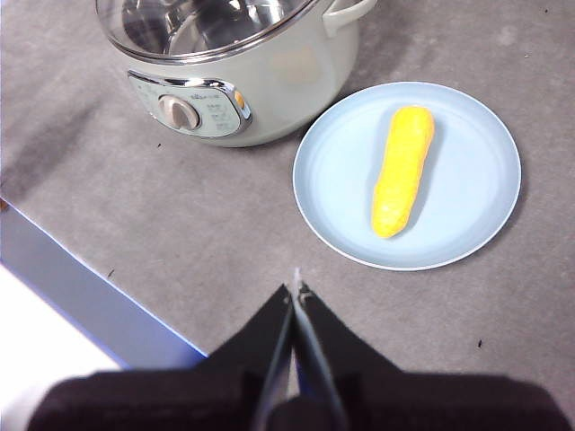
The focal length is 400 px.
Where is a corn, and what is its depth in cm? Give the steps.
Location: (410, 136)
Opposite edges: (384, 237), (417, 106)
Apparent span = √((417 - 384)² + (237 - 106)²) = 135 px
True span ≈ 12.8 cm
Distance = focal length × true span / apparent span = 400 × 12.8 / 135 = 37.9 cm
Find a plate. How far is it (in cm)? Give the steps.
Location: (468, 193)
Opposite edges: (293, 175), (520, 175)
Apparent span = 520 - 293 = 227 px
True span ≈ 19.9 cm
Distance = focal length × true span / apparent span = 400 × 19.9 / 227 = 35.1 cm
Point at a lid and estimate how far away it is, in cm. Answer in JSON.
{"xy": [160, 30], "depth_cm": 42.9}
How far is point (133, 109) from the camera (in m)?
0.511
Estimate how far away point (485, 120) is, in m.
0.378
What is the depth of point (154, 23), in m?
0.423
